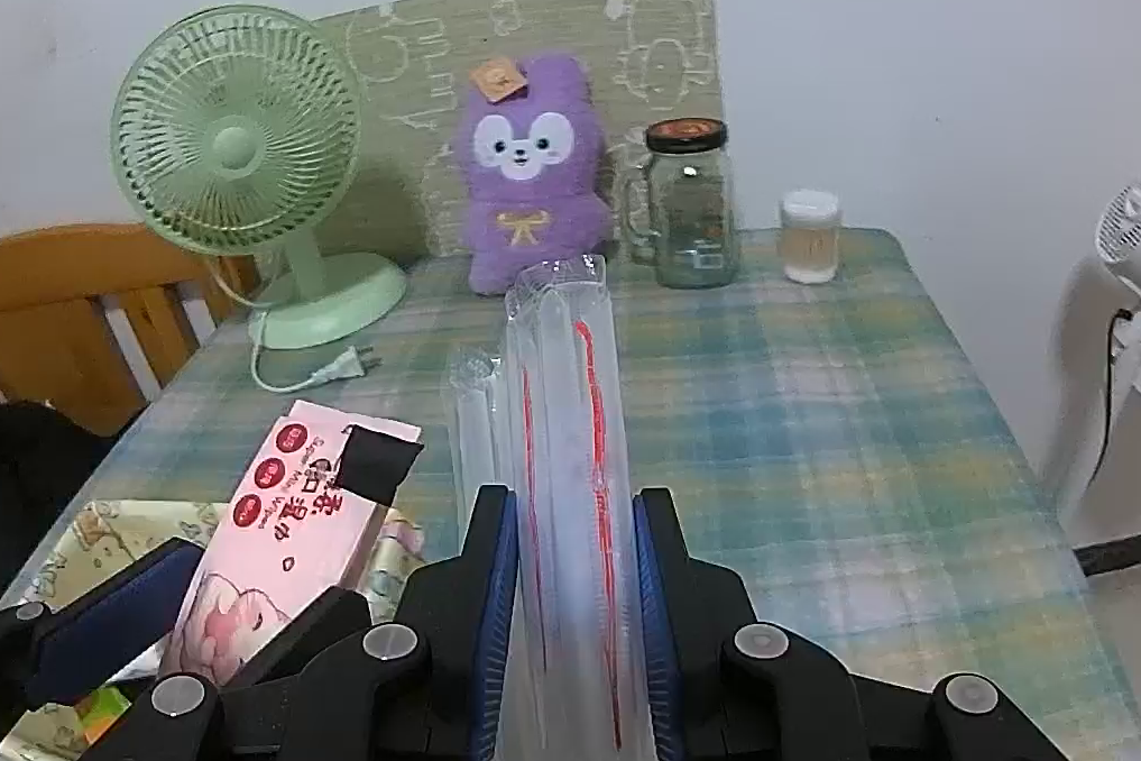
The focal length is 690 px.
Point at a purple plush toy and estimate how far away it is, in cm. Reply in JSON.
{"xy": [530, 153], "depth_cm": 60.0}
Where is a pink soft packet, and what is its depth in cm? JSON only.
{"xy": [293, 538], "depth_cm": 13.9}
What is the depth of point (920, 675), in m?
0.267
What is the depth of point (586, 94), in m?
0.618
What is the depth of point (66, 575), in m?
0.269
